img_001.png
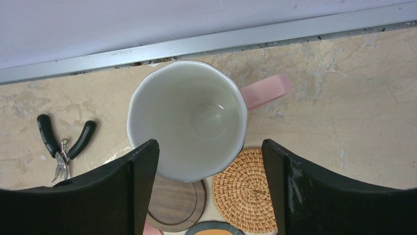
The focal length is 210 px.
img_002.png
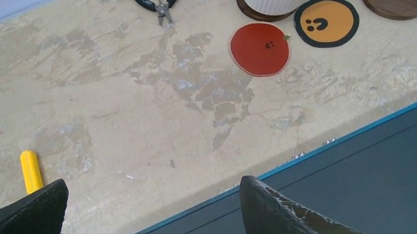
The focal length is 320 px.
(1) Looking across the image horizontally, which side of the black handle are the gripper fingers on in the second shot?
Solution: right
